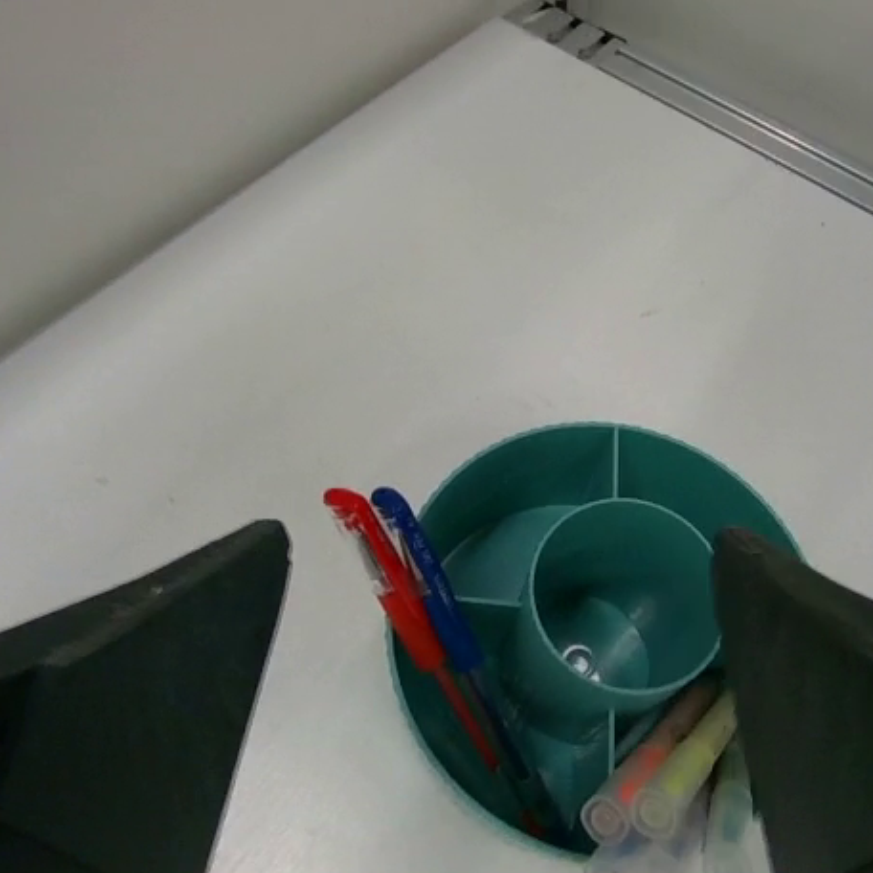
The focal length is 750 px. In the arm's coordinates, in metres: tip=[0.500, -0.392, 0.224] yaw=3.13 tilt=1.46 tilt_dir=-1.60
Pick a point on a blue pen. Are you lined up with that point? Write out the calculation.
Blue pen: pixel (460, 642)
Where the gripper would land if lowered vertically: (466, 689)
Gap right in the picture ≈ -0.003 m
Gap up in the picture ≈ 0.010 m
Picture right, in the arm's axes = (cos(yaw), sin(yaw)) = (cos(3.13), sin(3.13)) = (-1.000, 0.012)
Picture up, in the arm's axes = (-sin(yaw), cos(yaw)) = (-0.012, -1.000)
Move = gap right · picture right + gap up · picture up = -0.003 · (-1.000, 0.012) + 0.010 · (-0.012, -1.000) = (0.003, -0.010) m
New position = tip + move = (0.500, -0.392) + (0.003, -0.010) = (0.503, -0.402) m
Distance to move = √(0.003² + (-0.010)²) = 0.010 m
Lined up (within 0.02 m)? 0.010 < 0.02, so yes
